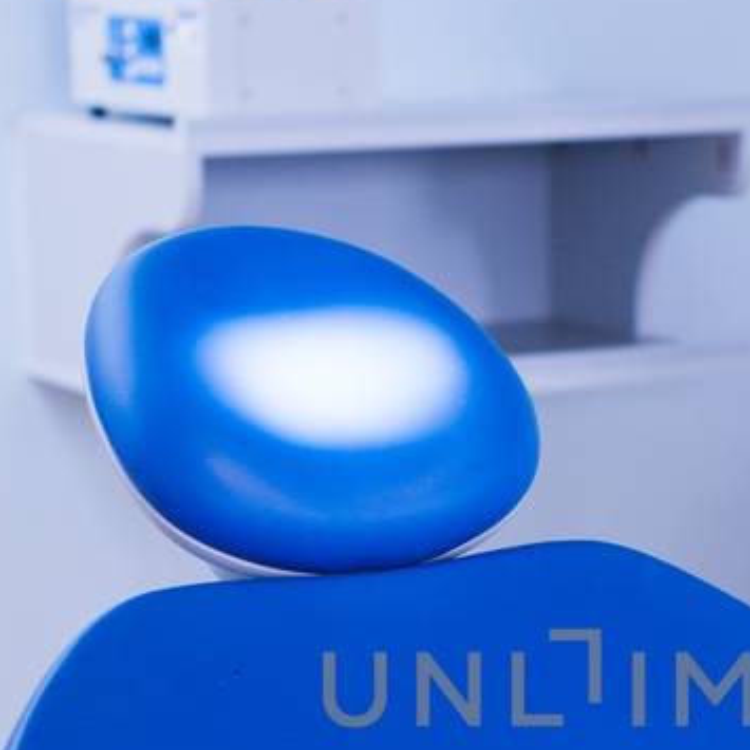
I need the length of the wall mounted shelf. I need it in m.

0.69 m

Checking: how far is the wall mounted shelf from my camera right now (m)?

4.82 m

